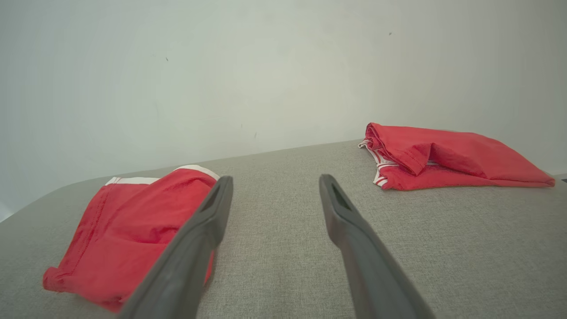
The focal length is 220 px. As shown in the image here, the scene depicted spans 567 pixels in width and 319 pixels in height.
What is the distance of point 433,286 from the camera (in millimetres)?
180

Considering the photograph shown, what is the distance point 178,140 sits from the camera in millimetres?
672

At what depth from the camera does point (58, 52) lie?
570mm

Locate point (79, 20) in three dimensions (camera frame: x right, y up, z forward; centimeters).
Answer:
(-53.8, 40.8, 53.8)

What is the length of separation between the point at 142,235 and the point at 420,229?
0.288 metres

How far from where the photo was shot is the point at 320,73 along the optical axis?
574 millimetres

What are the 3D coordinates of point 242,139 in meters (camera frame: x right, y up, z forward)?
(-0.128, 0.111, 0.663)

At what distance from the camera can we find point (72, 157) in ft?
2.325

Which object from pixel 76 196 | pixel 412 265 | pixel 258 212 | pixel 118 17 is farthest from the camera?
pixel 118 17

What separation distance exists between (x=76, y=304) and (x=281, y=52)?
1.967ft

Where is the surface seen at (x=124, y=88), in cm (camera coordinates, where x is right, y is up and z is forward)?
(-45.5, 24.9, 60.8)

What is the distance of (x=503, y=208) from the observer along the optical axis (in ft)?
0.780

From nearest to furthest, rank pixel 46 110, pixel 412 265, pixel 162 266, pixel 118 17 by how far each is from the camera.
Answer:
pixel 162 266 → pixel 412 265 → pixel 118 17 → pixel 46 110

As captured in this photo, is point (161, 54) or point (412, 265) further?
point (161, 54)

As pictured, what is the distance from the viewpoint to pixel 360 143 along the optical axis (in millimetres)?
455

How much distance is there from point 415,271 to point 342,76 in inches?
20.35

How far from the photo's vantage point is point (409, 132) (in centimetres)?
36.8

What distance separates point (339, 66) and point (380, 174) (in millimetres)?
377

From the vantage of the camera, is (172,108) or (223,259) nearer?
(223,259)

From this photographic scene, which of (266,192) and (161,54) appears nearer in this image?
(266,192)

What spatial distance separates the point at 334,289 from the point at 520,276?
158 millimetres

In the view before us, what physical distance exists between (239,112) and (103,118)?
0.421 m

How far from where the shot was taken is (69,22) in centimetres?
53.9
